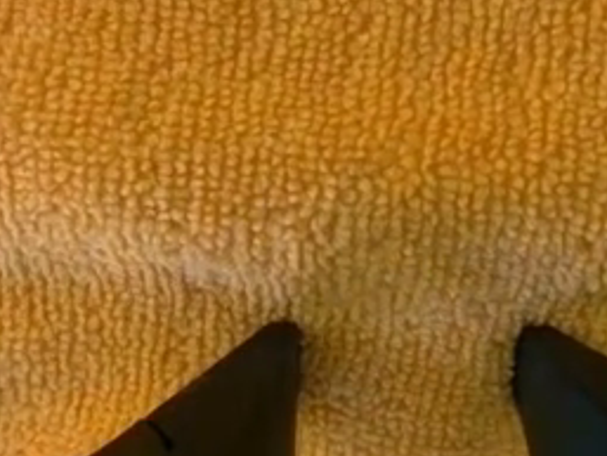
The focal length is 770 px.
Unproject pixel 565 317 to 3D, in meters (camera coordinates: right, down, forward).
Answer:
(0.035, 0.012, 0.099)

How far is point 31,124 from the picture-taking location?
0.099 m

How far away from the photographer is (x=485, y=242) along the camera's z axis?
0.312ft

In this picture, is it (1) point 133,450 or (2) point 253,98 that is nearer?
(1) point 133,450

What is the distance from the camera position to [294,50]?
0.096m

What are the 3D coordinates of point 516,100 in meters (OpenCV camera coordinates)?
(0.026, -0.016, 0.093)

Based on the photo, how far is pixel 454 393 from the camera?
104 mm

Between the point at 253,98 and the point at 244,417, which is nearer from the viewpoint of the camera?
the point at 244,417

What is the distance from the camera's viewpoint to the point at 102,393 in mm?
110

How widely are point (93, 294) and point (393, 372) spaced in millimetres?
42

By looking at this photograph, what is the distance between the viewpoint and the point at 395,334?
0.336ft

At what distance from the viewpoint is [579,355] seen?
91mm

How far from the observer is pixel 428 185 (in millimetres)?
94

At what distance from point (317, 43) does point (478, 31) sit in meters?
0.020

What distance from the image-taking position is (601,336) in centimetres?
9.9

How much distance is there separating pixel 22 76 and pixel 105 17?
1.3 cm

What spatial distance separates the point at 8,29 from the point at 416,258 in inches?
2.36

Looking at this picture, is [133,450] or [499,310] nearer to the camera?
[133,450]

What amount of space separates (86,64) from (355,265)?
1.68 inches

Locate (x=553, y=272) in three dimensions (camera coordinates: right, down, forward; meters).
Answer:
(0.032, 0.006, 0.096)
